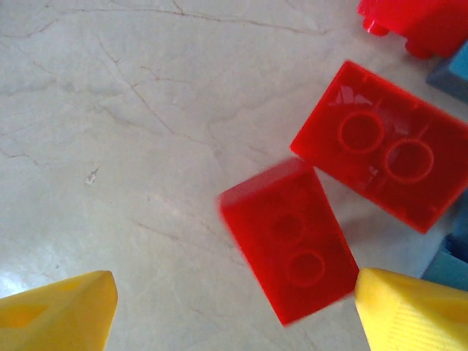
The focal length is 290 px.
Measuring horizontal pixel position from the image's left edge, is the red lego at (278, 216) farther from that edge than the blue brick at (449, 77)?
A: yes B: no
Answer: B
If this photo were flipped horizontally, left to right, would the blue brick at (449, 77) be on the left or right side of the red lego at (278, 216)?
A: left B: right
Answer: A
